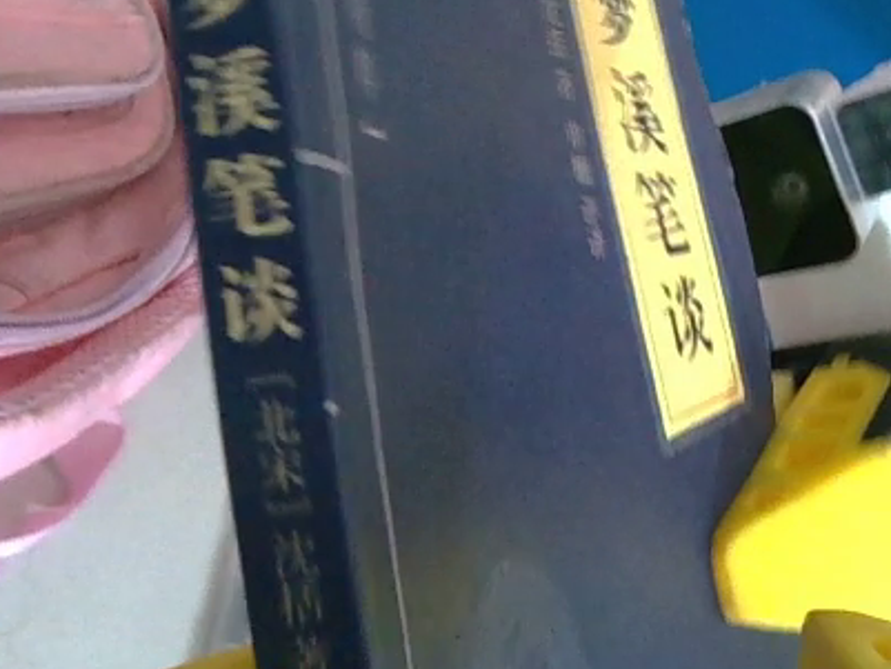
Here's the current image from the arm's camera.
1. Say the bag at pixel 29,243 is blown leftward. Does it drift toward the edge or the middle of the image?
The edge.
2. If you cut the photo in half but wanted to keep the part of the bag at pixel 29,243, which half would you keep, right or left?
Left.
